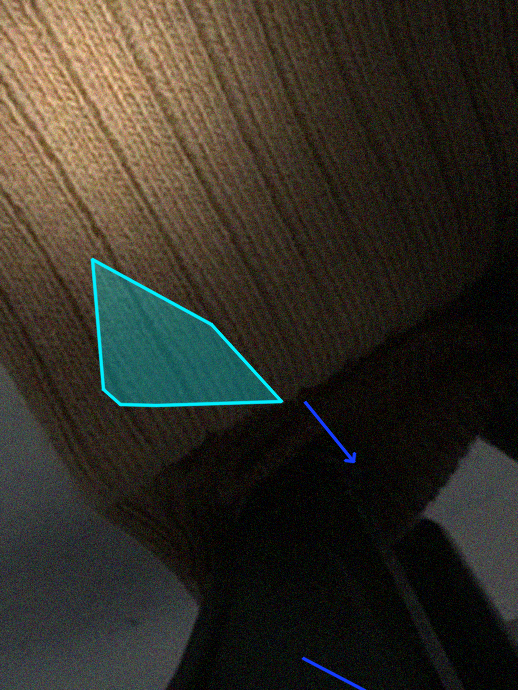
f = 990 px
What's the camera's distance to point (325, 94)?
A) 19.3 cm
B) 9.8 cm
B
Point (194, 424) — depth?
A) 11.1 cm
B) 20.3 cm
A
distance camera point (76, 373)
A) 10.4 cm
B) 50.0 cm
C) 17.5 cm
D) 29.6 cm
A
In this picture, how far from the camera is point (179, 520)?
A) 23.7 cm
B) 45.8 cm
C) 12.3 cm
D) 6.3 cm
C
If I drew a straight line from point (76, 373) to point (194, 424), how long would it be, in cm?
1.5 cm
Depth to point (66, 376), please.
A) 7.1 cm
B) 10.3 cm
B
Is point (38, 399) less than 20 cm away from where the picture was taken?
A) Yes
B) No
A
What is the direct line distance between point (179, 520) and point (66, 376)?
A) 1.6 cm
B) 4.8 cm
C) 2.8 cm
C
